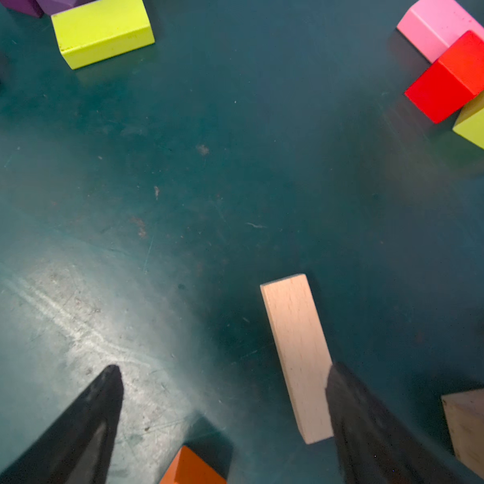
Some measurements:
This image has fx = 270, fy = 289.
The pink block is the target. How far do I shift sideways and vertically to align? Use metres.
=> right by 0.146 m and up by 0.123 m
